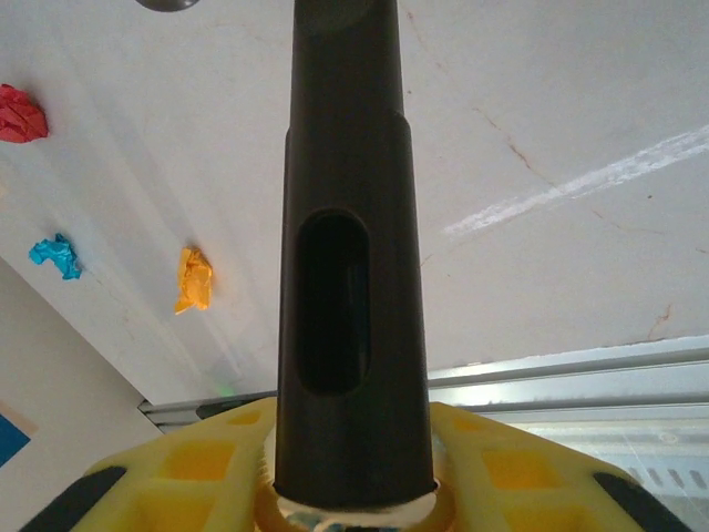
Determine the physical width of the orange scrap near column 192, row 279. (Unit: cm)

I'd estimate 2.7 cm.

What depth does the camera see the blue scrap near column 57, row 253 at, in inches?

17.9 in, roughly.

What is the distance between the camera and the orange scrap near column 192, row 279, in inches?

It's roughly 14.1 in from the lens.

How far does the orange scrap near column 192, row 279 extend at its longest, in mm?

Approximately 50 mm.

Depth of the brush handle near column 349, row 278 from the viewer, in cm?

About 7.3 cm from the camera.

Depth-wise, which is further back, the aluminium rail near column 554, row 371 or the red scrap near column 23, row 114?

Farther: the red scrap

